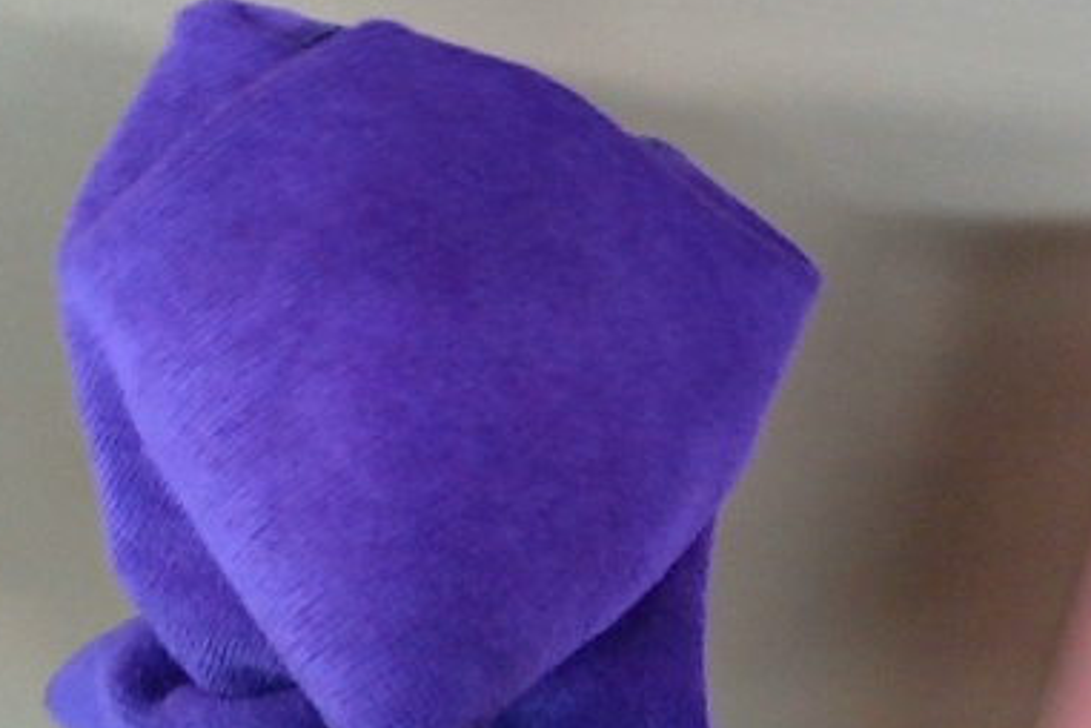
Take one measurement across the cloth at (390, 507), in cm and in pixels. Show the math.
Physical size ≈ 8.7 cm
Edge pixels: (86, 439), (706, 578)
Size in pixels = √((706 - 86)² + (578 - 439)²) = 635 px
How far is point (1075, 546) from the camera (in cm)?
29.1
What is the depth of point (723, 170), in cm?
25.3
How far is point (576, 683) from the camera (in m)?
0.148
